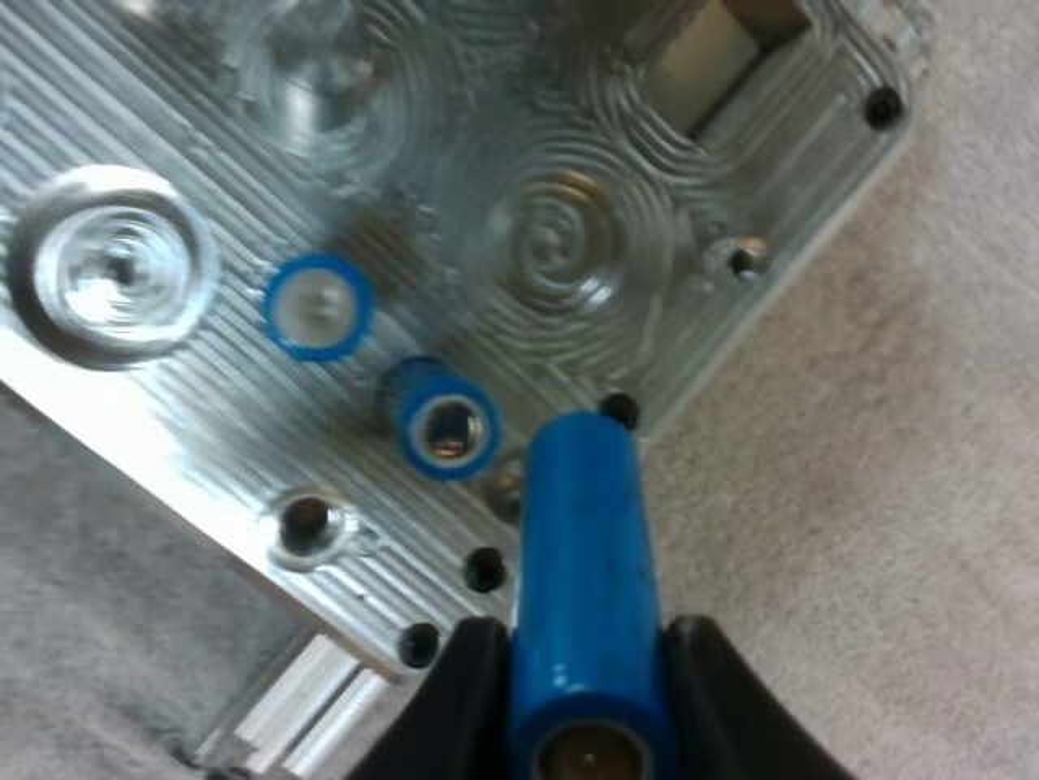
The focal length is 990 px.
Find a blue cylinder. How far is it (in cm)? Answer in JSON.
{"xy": [586, 642], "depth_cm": 10.1}
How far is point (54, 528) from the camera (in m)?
0.250
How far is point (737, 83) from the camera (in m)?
0.222
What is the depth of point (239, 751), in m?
0.251
